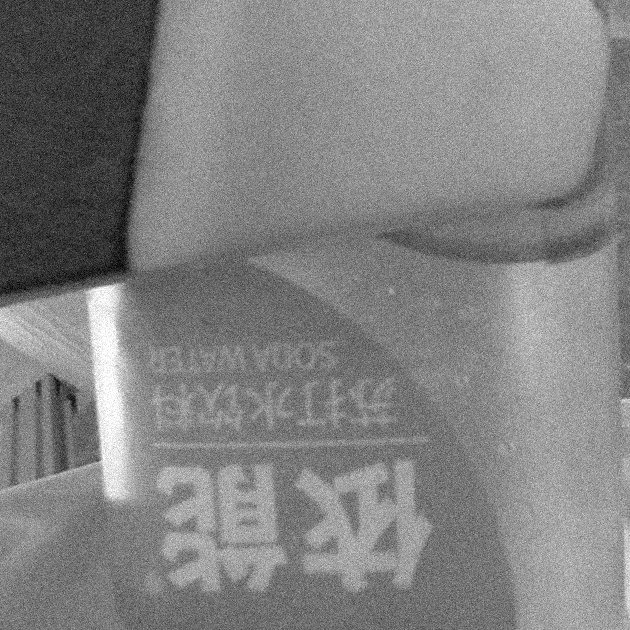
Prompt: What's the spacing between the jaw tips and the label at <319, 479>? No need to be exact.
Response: 4 cm

